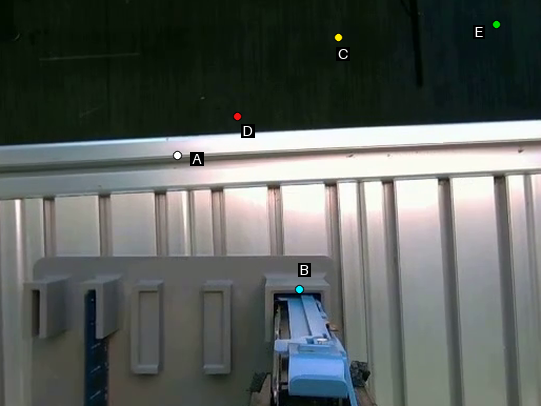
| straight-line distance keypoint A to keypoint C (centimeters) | 95.7 |
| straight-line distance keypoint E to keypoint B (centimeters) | 118.5 |
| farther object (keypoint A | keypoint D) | keypoint D |
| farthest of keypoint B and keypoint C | keypoint C |
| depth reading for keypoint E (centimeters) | 111.9 |
